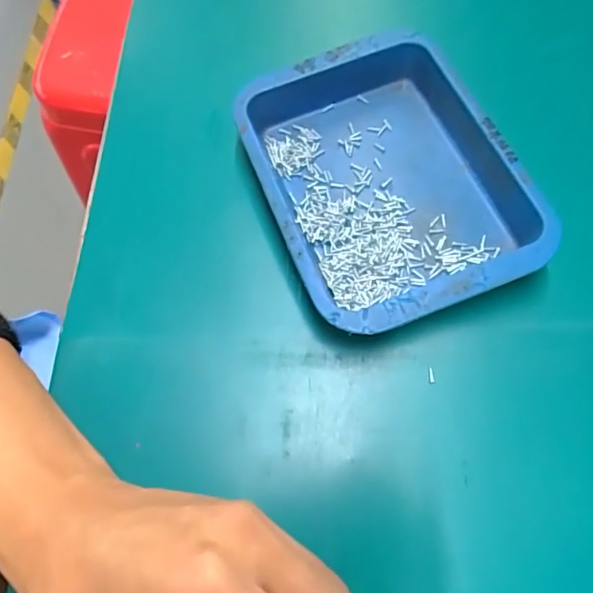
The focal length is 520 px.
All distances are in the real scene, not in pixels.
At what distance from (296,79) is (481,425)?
0.652 ft

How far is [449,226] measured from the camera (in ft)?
0.867

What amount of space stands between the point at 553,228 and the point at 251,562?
18.8 centimetres

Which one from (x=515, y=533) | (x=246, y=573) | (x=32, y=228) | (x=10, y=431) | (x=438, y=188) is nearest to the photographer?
(x=246, y=573)

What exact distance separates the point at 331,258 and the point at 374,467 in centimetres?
10.1

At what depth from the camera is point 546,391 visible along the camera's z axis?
23.5 cm

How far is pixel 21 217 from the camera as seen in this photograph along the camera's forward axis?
68.20 inches

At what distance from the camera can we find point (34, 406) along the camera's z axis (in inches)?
8.52

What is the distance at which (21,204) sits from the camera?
168.1 centimetres

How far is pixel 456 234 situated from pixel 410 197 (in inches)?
1.25

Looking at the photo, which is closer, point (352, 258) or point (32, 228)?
point (352, 258)

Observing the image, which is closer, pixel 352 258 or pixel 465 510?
pixel 465 510

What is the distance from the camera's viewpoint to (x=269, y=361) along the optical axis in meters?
0.252

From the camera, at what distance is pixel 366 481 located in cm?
23.2

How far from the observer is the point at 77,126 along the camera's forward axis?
2.240 feet

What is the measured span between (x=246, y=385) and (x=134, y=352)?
2.27 inches

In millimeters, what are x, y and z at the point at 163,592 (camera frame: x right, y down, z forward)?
(-39, 87, 153)

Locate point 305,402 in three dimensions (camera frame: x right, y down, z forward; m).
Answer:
(0.004, 0.049, 0.242)

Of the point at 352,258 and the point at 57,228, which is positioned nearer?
the point at 352,258

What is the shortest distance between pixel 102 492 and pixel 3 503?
0.033 meters

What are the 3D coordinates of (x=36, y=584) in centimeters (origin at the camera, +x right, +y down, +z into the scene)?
(-8.7, 9.6, 17.4)

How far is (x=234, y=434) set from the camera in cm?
23.9

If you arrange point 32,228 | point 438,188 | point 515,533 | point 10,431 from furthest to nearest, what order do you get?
1. point 32,228
2. point 438,188
3. point 515,533
4. point 10,431
